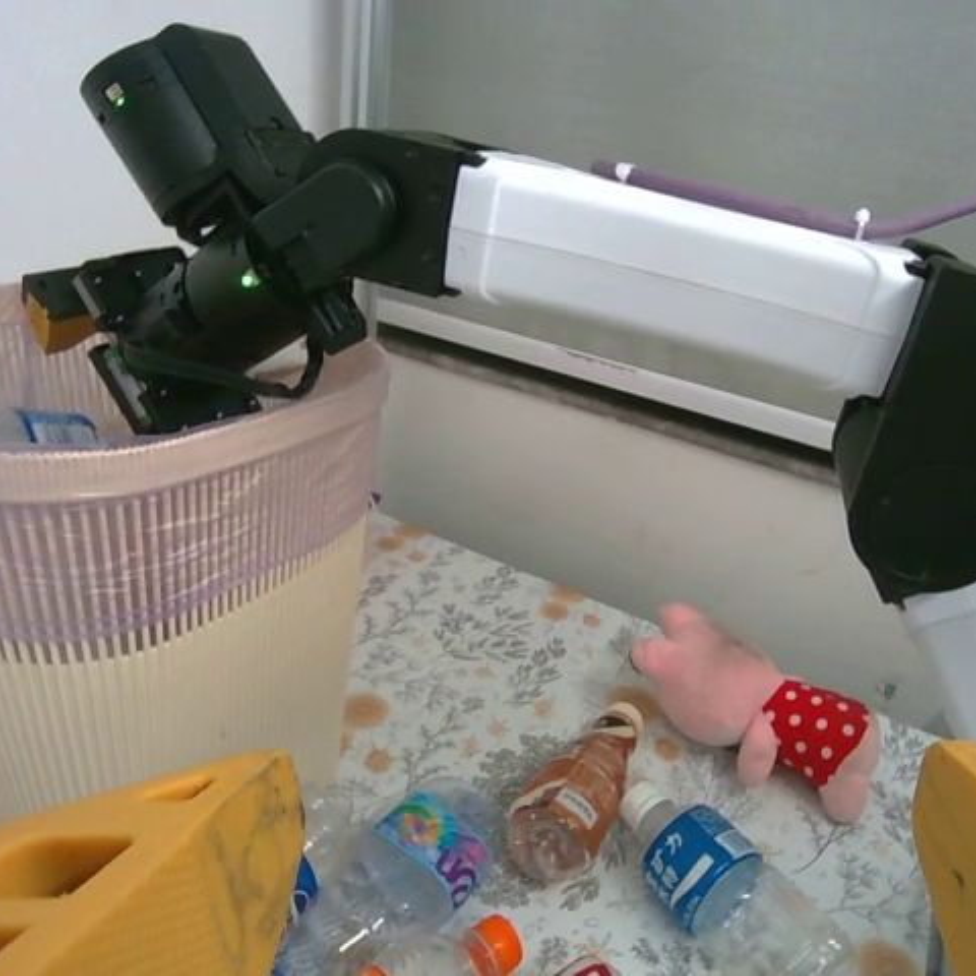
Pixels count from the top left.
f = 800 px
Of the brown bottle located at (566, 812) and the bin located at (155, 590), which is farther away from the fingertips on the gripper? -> brown bottle
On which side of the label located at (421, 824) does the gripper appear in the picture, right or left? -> right
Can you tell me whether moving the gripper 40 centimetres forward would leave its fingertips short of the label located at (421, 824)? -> No
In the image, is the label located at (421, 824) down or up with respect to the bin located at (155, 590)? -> down
